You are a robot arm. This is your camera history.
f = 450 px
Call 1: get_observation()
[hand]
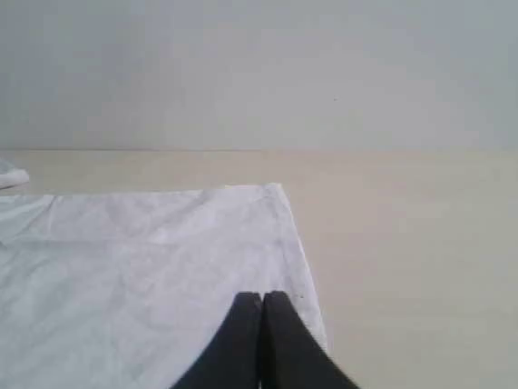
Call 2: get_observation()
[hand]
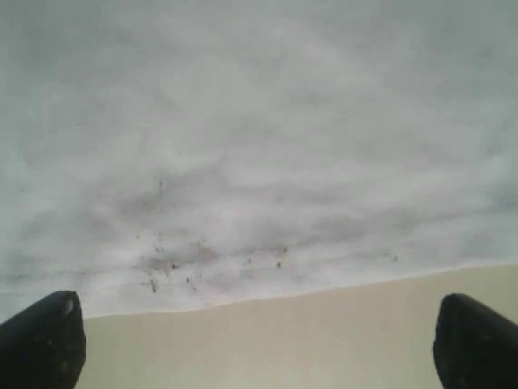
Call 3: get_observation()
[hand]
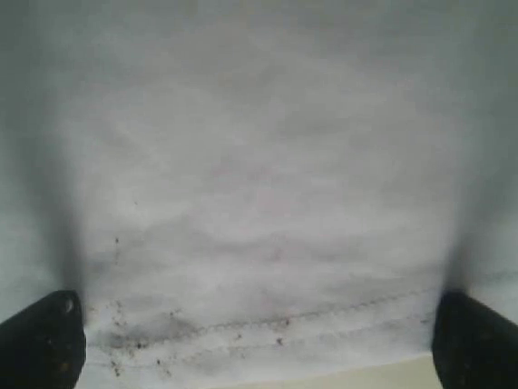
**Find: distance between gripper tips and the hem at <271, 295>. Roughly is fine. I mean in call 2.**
It's 5 centimeters.

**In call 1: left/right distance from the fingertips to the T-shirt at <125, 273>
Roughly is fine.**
Looks like 12 centimeters to the left.

